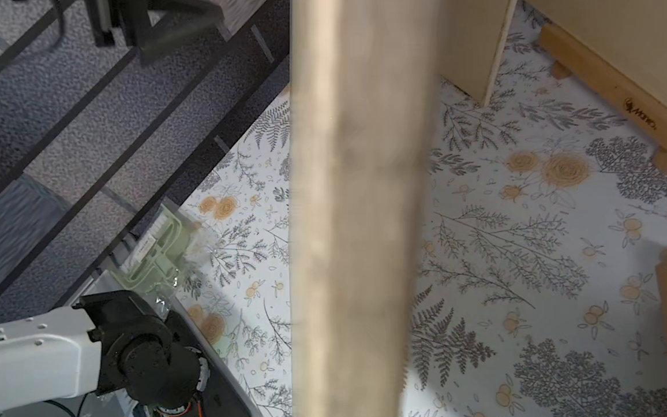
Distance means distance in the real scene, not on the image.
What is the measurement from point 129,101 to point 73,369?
0.394 metres

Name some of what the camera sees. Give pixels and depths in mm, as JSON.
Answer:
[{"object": "ledge", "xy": [618, 100], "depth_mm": 372}]

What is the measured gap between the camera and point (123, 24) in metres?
0.271

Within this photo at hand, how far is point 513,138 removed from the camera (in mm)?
452

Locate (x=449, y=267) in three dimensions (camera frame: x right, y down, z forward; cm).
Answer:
(11.8, 5.6, 40.1)

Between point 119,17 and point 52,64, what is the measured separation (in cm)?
32.6

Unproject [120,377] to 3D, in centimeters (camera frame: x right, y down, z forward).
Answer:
(-19.5, 14.4, 34.0)

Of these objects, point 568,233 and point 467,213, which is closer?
point 568,233

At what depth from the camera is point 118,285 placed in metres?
0.591

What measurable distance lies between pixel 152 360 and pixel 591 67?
1.652ft

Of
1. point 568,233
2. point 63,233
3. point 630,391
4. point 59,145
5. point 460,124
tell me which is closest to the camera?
point 630,391

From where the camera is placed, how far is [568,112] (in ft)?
1.448

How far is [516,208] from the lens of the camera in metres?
0.406

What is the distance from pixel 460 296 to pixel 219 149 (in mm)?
506

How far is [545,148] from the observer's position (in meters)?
0.430

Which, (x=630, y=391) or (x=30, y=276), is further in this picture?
(x=30, y=276)

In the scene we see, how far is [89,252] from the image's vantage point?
0.618 metres

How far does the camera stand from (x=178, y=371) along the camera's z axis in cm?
40.5
